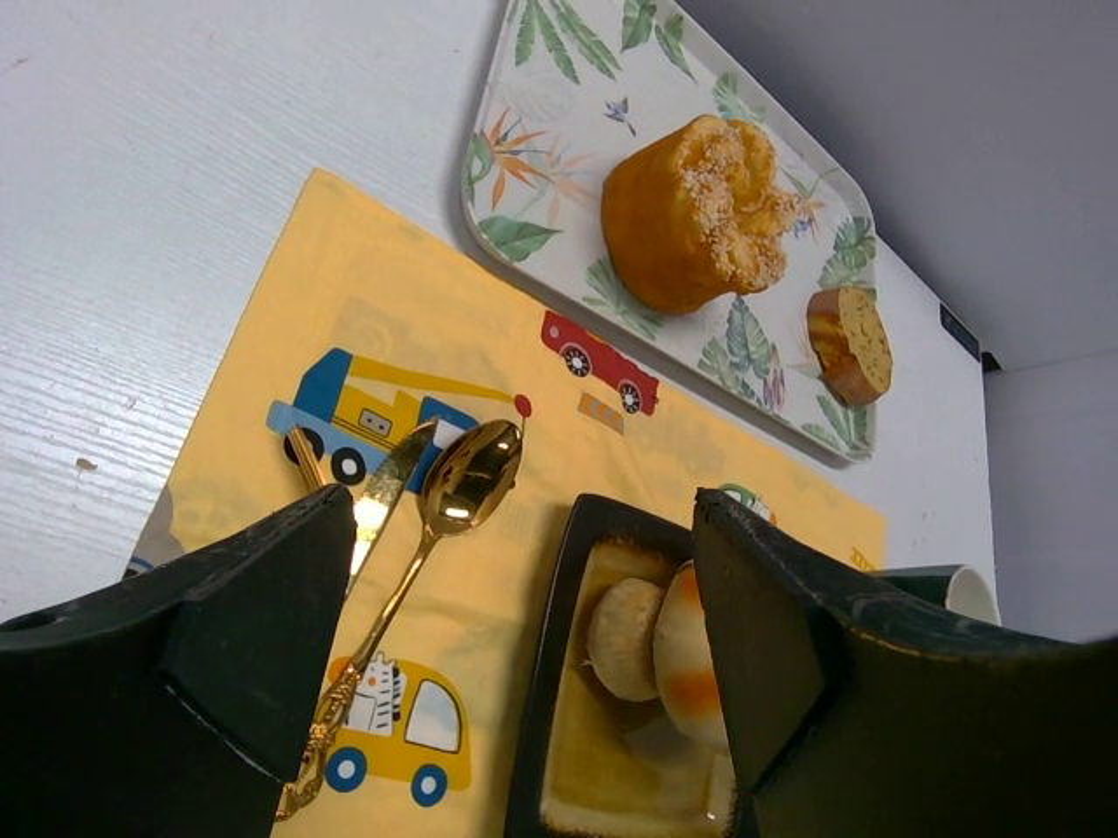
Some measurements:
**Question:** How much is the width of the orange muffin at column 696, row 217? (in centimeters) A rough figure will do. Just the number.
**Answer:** 12

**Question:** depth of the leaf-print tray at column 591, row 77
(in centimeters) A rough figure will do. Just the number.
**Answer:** 49

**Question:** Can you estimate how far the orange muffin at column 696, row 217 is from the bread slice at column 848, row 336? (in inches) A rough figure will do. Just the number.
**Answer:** 10

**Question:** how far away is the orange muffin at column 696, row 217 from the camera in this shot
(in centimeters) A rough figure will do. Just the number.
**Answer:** 40

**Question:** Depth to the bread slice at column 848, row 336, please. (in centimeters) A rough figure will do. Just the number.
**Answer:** 59

